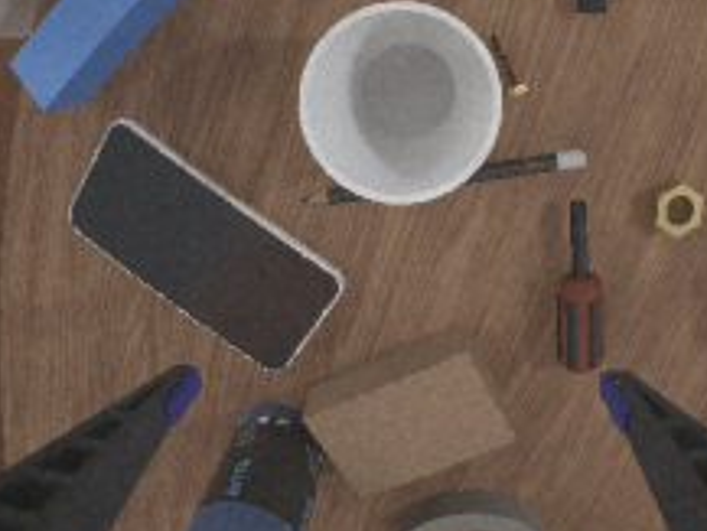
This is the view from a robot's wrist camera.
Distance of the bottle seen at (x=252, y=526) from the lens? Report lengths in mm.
265 mm.

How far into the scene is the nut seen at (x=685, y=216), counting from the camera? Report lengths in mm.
286 mm.

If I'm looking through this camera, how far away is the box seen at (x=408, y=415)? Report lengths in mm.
314 mm.

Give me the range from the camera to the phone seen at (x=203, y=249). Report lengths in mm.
324 mm.

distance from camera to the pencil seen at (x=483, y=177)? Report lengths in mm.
292 mm.

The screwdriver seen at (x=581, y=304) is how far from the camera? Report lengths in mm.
292 mm.

